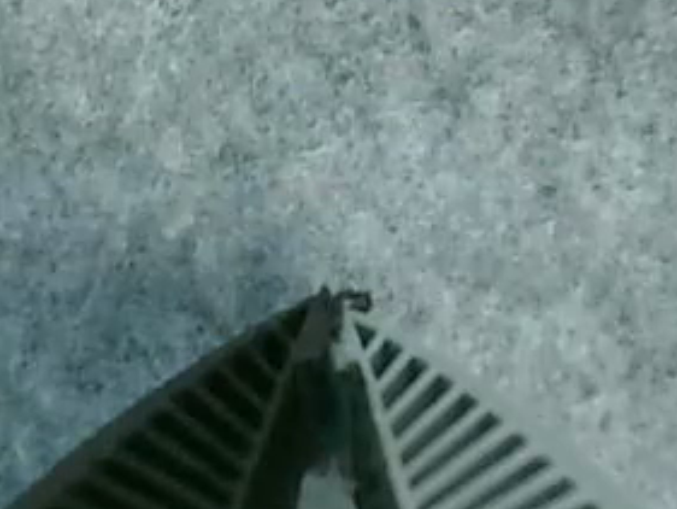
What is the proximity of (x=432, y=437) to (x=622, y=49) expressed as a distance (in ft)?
0.190

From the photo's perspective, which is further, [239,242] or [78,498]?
[239,242]

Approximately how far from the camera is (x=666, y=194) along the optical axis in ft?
0.428

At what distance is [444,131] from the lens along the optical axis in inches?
5.31

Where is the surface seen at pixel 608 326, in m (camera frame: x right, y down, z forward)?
(0.033, 0.009, 0.131)

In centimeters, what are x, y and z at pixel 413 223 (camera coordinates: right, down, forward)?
(0.9, -0.4, 13.6)

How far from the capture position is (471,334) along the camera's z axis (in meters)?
0.134

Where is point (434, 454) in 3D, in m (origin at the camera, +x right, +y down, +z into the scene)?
(0.008, 0.017, 0.097)

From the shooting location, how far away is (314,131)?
138 mm

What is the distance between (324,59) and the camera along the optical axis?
0.452 feet

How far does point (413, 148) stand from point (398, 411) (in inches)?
1.66

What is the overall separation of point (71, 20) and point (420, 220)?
53 mm

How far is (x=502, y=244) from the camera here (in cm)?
13.4

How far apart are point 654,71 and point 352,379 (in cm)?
5.3

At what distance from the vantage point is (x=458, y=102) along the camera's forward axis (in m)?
0.135

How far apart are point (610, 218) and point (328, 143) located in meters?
0.036

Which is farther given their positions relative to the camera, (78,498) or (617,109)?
(617,109)

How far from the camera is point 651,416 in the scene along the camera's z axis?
0.428 feet

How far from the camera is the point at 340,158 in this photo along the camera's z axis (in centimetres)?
13.7

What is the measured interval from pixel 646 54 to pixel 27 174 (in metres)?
0.081

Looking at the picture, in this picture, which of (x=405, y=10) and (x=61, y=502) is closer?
(x=61, y=502)
